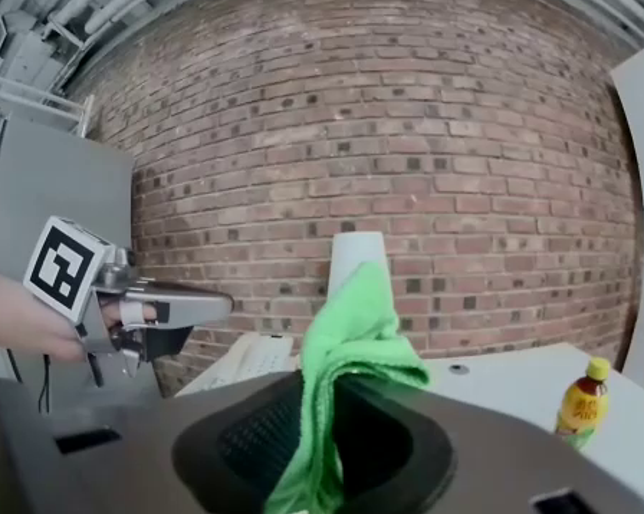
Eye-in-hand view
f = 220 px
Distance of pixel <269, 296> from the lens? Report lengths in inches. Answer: It's about 26.2 inches away.
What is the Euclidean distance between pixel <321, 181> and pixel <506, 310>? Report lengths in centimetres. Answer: approx 71.2 centimetres
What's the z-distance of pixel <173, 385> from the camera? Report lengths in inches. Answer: Pixel <173, 385> sits about 30.3 inches away.
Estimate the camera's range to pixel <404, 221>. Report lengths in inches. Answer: Close to 23.2 inches.
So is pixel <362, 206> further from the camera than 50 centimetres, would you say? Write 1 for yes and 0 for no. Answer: 1
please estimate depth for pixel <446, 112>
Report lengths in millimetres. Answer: Pixel <446, 112> sits about 544 millimetres away.
